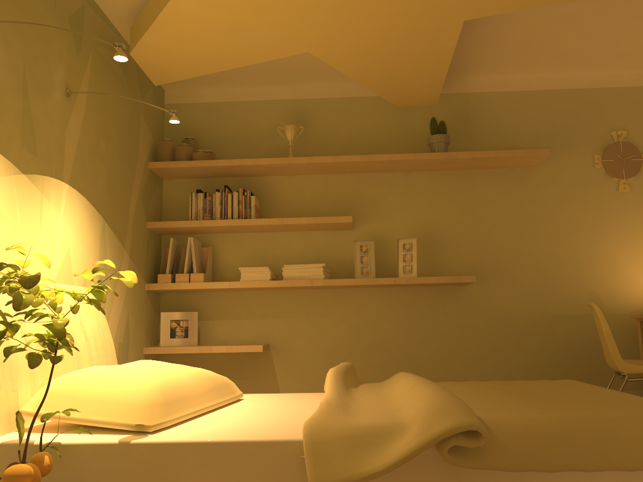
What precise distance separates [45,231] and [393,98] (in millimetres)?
2269

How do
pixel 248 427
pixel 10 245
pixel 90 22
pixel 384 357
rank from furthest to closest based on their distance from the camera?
pixel 384 357, pixel 90 22, pixel 10 245, pixel 248 427

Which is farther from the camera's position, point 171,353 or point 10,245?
point 171,353

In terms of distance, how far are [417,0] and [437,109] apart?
1454 mm

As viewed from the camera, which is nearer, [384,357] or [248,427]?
[248,427]

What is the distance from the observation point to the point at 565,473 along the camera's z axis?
1.50 meters

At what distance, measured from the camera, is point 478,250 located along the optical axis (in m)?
3.78

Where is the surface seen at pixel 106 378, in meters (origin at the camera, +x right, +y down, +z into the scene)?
(-0.72, 0.46, 1.86)

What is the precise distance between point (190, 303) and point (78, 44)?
1.79 meters

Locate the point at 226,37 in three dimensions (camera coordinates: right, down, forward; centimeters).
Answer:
(-48, -104, 284)

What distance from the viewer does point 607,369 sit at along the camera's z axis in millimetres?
3635

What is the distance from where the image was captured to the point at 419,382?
1950 mm

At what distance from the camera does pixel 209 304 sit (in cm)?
381

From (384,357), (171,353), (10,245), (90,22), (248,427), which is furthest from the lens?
(384,357)

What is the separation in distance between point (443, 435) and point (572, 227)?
2818 millimetres

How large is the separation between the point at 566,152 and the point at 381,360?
6.31 feet

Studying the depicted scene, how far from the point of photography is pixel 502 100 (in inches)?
155

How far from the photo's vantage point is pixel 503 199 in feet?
12.6

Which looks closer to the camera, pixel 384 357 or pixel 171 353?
pixel 171 353

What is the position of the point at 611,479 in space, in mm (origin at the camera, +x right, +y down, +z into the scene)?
(780, 643, 1498)

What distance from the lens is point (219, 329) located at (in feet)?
12.4

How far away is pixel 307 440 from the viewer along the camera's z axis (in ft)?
4.96

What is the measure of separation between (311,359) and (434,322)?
0.86 m
